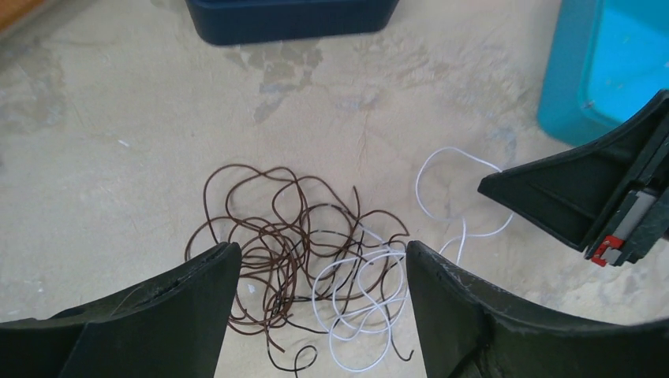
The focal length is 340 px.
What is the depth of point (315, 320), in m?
0.278
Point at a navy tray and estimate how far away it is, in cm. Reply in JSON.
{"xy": [233, 21], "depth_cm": 27.1}
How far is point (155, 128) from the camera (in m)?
0.279
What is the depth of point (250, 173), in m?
0.288
